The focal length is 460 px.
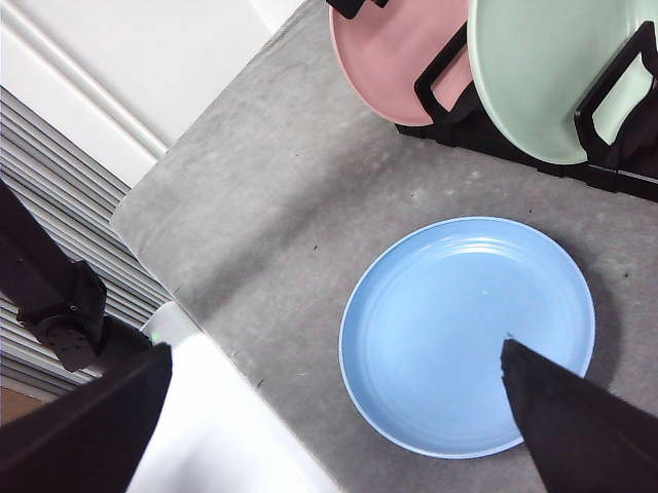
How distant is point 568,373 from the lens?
10.1 centimetres

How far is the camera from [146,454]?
1.605 feet

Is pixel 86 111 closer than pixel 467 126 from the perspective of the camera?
No

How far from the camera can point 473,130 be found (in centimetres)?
47.2

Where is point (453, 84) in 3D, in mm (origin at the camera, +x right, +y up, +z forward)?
(126, 174, 505)

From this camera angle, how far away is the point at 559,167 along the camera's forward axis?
0.408 m

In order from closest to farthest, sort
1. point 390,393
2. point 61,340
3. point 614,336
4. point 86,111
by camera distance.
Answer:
1. point 614,336
2. point 390,393
3. point 61,340
4. point 86,111

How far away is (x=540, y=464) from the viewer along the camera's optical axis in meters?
0.104

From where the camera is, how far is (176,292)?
613mm

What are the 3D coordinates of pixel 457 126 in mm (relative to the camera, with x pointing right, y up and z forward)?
(125, 124, 485)

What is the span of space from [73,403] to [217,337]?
1.477ft

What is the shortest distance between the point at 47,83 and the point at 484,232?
53.92 inches

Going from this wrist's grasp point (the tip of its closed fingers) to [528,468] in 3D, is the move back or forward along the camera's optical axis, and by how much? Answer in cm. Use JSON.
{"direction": "forward", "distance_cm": 18.2}

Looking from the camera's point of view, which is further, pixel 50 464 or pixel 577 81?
pixel 577 81

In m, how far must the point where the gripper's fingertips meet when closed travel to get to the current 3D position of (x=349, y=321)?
0.292

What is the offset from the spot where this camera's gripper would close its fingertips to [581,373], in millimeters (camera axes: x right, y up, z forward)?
(158, -54, 181)

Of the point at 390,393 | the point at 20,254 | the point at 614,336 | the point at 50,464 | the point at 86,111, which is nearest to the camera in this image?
the point at 50,464

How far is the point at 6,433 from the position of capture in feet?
0.257

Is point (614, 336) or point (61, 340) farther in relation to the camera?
point (61, 340)

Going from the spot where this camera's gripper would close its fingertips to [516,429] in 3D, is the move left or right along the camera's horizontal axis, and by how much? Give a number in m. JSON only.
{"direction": "right", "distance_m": 0.118}

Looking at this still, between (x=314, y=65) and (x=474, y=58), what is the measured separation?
493 millimetres

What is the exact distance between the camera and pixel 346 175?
569mm

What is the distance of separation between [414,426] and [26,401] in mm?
1609

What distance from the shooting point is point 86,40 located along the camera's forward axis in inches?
51.81

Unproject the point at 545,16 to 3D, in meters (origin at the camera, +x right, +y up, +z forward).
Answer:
(0.164, 0.180, 0.366)

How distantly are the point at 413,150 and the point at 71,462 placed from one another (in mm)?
494

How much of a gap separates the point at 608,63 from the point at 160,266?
586mm
